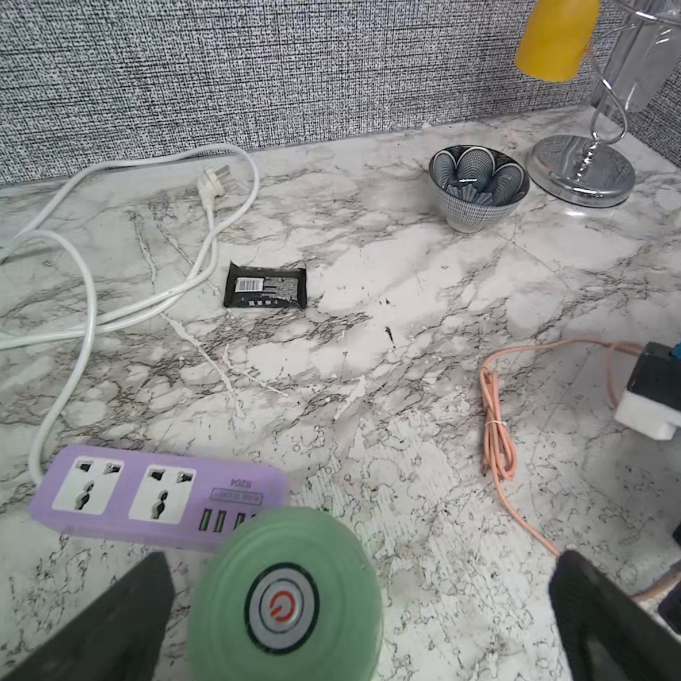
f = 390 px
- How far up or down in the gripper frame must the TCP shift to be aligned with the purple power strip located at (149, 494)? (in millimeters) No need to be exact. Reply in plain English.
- The up/down move of the end effector in its own frame that lines it up with the purple power strip located at (149, 494) is 99 mm down.
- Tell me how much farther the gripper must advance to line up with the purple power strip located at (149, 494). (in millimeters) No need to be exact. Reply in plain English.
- 118 mm or so.
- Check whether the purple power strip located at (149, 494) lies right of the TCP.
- Nope.
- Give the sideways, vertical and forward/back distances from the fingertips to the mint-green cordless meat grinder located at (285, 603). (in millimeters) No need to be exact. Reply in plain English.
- Move the gripper 27 mm to the left, 59 mm down and 28 mm forward.
